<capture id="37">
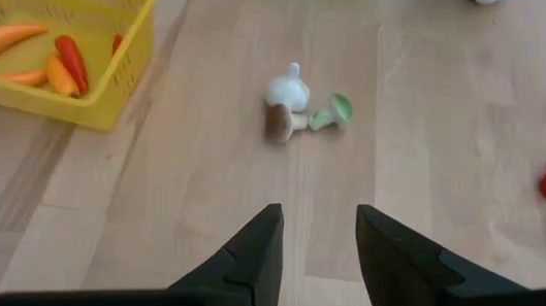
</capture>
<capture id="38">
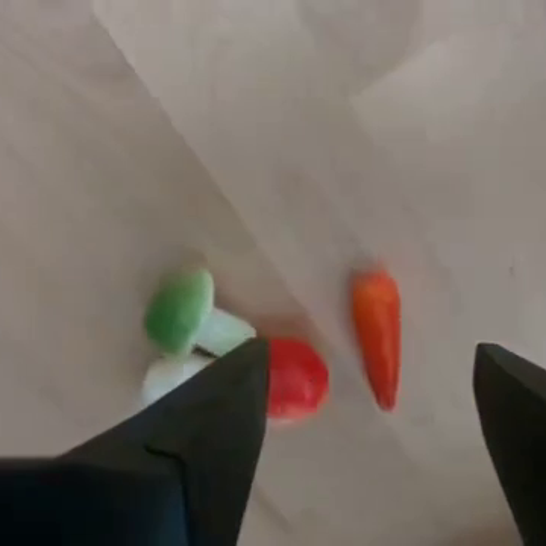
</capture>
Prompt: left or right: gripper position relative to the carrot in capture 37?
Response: right

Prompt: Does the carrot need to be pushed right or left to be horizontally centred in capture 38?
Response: left

